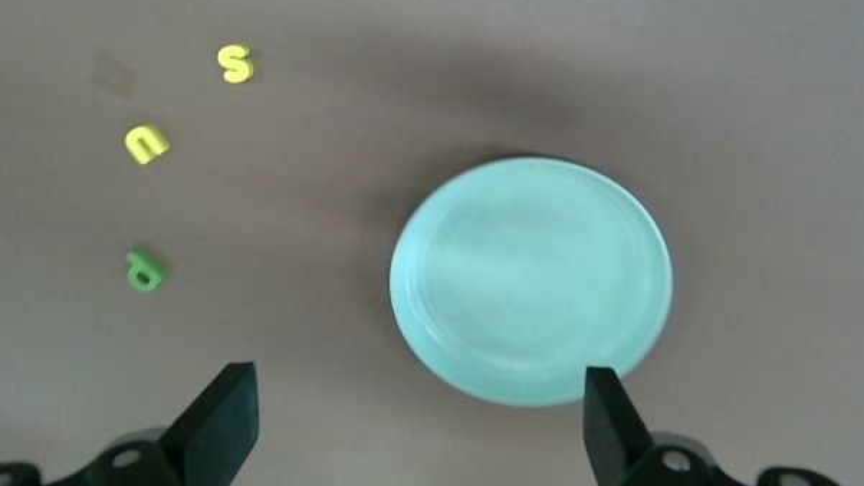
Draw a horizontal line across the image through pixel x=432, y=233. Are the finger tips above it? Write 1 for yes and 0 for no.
0
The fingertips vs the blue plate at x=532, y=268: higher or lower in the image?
lower
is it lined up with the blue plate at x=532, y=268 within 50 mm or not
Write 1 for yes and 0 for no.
0
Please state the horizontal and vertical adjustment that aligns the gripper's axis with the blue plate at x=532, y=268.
right: 64 mm, down: 37 mm
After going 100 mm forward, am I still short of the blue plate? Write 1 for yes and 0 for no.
1
